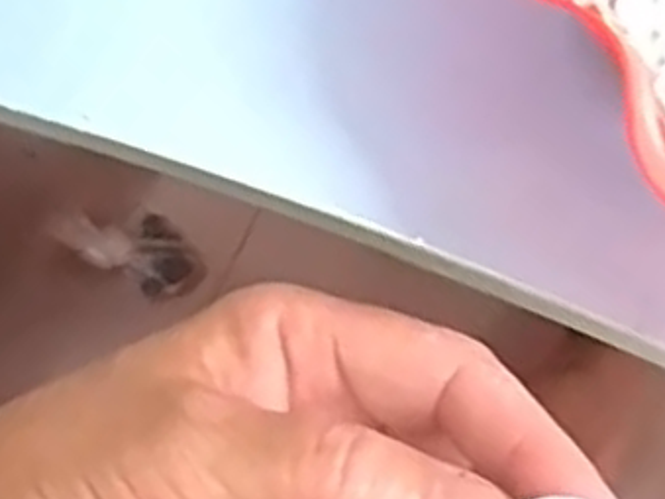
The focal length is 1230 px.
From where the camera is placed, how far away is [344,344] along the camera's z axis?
0.796ft

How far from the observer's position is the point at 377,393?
241mm

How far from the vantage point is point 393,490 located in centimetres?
20.7

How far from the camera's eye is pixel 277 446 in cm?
20.9

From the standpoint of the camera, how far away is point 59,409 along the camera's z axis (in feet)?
0.743

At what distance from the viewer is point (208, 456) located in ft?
0.688

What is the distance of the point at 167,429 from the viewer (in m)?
0.214

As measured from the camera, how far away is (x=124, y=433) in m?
0.216

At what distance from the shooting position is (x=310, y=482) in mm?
206
